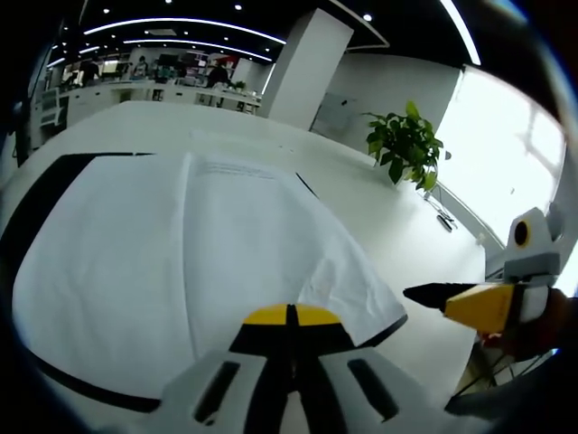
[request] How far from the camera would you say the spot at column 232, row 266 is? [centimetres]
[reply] The camera is 13.3cm from the spot at column 232, row 266.
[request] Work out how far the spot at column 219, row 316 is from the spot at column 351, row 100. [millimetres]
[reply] I get 3507mm.
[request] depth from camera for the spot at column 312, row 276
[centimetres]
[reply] It's about 15.1cm away.
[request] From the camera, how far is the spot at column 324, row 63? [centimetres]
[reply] Around 214.2cm.
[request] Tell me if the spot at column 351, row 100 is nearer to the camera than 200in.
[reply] yes
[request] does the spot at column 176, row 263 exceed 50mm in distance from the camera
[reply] yes
